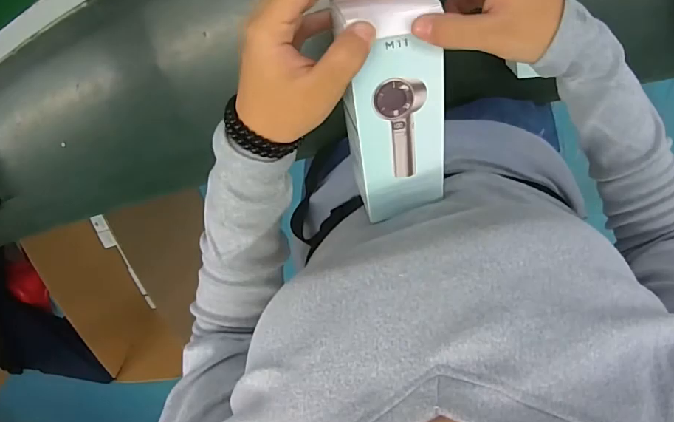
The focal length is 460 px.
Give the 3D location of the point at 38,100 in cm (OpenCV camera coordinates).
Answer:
(-46.0, -16.3, 57.3)

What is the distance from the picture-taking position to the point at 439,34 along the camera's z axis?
0.23 meters

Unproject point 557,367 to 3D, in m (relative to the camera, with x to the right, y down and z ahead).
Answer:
(0.090, 0.066, 0.165)

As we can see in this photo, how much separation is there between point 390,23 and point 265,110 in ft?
0.29

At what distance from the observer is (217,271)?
0.33 m

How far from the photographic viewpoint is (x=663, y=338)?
0.529ft

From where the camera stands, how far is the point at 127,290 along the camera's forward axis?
142.1 cm

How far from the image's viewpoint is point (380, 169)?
1.039 feet

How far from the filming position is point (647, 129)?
25.6 centimetres

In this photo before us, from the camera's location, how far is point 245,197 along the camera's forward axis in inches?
11.73

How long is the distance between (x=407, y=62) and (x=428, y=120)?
0.05 meters

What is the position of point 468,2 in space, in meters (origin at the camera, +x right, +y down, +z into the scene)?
(0.088, -0.142, 0.278)

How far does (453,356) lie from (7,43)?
2.353ft

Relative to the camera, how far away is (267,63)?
240 mm

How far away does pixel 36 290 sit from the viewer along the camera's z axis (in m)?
1.24
